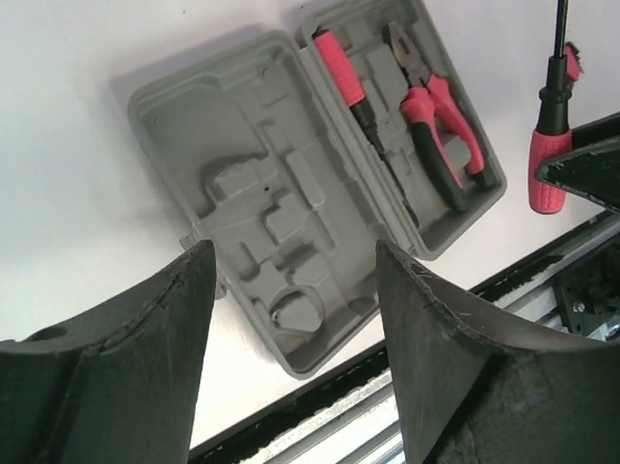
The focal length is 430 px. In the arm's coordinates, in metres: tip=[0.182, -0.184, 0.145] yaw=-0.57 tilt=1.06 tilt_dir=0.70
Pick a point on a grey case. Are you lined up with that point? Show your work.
Grey case: pixel (257, 146)
Where the gripper would land if it went straight down: (195, 250)
Gap right in the image ≈ 0.038 m
Gap up in the image ≈ 0.068 m
Image right, in the arm's axes = (cos(yaw), sin(yaw)) = (cos(-0.57), sin(-0.57)) = (0.842, -0.540)
Image up, in the arm's axes = (-sin(yaw), cos(yaw)) = (0.540, 0.842)
Move = gap right × image right + gap up × image up = 0.038 × (0.842, -0.540) + 0.068 × (0.540, 0.842) = (0.069, 0.037) m
Target = tip + move = (0.182, -0.184) + (0.069, 0.037) = (0.251, -0.147) m
Distance to move = √(0.069² + 0.037²) = 0.078 m
Lined up (within 0.02 m)? 0.078 ≥ 0.02, so no
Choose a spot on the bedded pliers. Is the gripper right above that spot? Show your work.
Bedded pliers: pixel (427, 102)
Where the gripper would land if it went straight down: (195, 250)
Gap right in the image ≈ 0.172 m
Gap up in the image ≈ 0.112 m
Image right, in the arm's axes = (cos(yaw), sin(yaw)) = (cos(-0.57), sin(-0.57)) = (0.842, -0.540)
Image up, in the arm's axes = (-sin(yaw), cos(yaw)) = (0.540, 0.842)
Move = gap right × image right + gap up × image up = 0.172 × (0.842, -0.540) + 0.112 × (0.540, 0.842) = (0.205, 0.001) m
Target = tip + move = (0.182, -0.184) + (0.205, 0.001) = (0.387, -0.183) m
Distance to move = √(0.205² + 0.001²) = 0.205 m
Lined up (within 0.02 m)? 0.205 ≥ 0.02, so no
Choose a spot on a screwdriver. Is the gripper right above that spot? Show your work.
Screwdriver: pixel (336, 60)
Where the gripper would land if it went straight down: (195, 250)
Gap right in the image ≈ 0.088 m
Gap up in the image ≈ 0.130 m
Image right, in the arm's axes = (cos(yaw), sin(yaw)) = (cos(-0.57), sin(-0.57)) = (0.842, -0.540)
Image up, in the arm's axes = (-sin(yaw), cos(yaw)) = (0.540, 0.842)
Move = gap right × image right + gap up × image up = 0.088 × (0.842, -0.540) + 0.130 × (0.540, 0.842) = (0.144, 0.062) m
Target = tip + move = (0.182, -0.184) + (0.144, 0.062) = (0.326, -0.122) m
Distance to move = √(0.144² + 0.062²) = 0.157 m
Lined up (within 0.02 m)? 0.157 ≥ 0.02, so no
